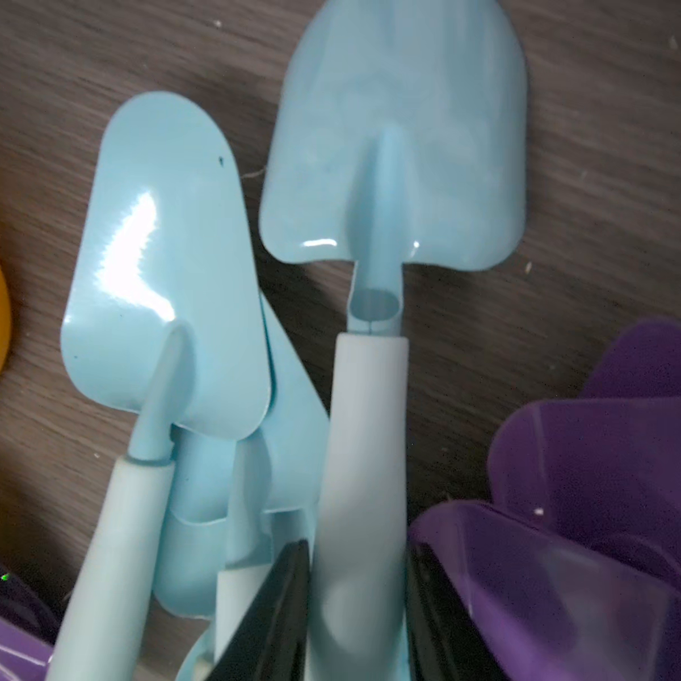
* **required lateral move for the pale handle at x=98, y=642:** Left
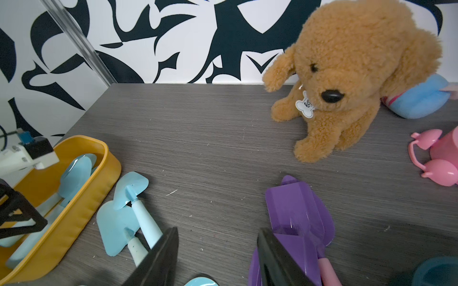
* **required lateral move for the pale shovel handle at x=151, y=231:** Left
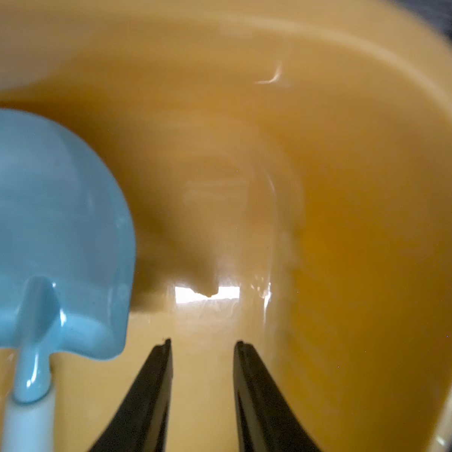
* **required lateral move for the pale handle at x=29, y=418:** Left
